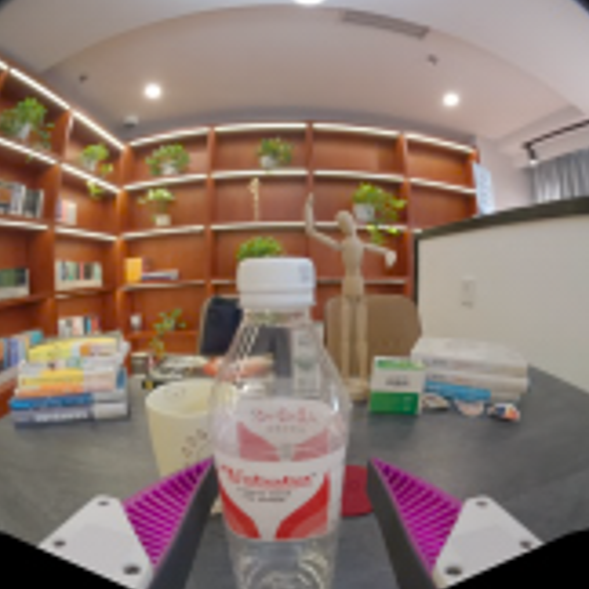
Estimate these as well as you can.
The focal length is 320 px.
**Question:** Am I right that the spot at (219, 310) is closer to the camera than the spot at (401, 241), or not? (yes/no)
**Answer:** Yes

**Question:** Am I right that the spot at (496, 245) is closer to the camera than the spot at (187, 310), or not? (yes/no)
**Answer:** Yes

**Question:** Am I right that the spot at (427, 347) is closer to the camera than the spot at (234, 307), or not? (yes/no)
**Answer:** Yes

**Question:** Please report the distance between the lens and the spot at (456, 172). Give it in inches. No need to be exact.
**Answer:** The spot at (456, 172) has a depth from the camera of 101in.

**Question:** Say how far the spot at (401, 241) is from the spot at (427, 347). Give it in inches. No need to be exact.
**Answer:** The 3D distance between the spot at (401, 241) and the spot at (427, 347) comes to 84in.

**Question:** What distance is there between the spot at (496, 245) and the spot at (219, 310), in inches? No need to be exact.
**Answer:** The straight-line distance between the spot at (496, 245) and the spot at (219, 310) is 39in.

